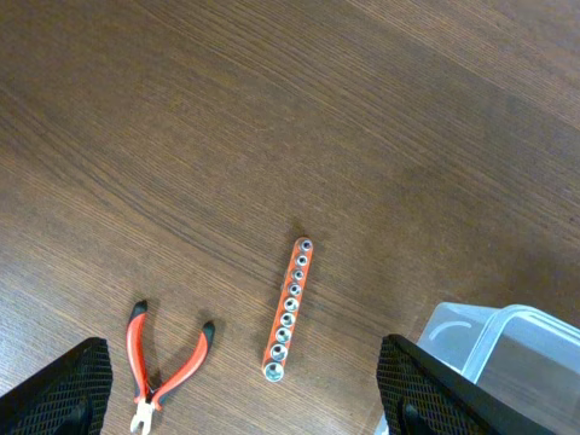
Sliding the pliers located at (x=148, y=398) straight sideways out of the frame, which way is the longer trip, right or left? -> Right
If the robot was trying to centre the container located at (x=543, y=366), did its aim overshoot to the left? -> Yes
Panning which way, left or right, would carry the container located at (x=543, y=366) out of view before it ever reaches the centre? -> Left
